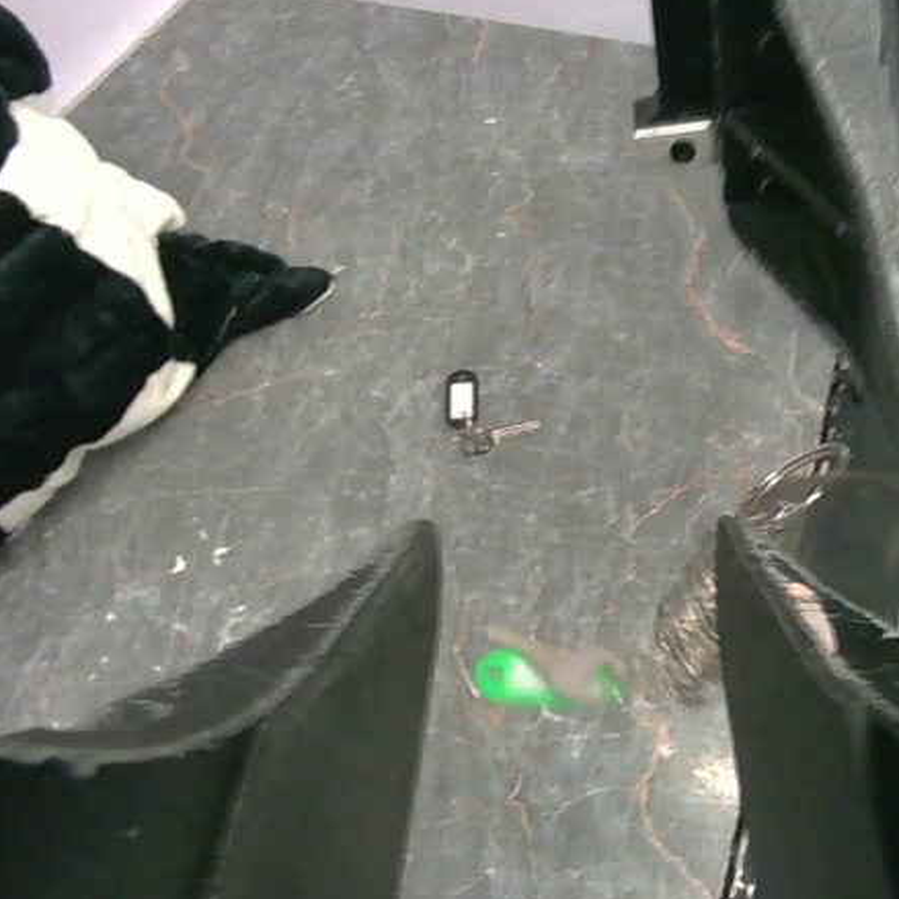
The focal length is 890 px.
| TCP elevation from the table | 34.2 cm. |
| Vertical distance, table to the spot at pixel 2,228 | 15.9 cm. |
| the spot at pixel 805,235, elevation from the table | 35.5 cm. |
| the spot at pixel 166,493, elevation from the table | 0.0 cm. |
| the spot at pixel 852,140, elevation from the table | 39.0 cm. |
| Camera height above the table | 47.5 cm. |
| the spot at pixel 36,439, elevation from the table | 8.5 cm. |
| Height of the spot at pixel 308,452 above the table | 0.0 cm. |
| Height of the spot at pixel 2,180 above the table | 17.0 cm. |
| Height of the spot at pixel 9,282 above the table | 14.2 cm. |
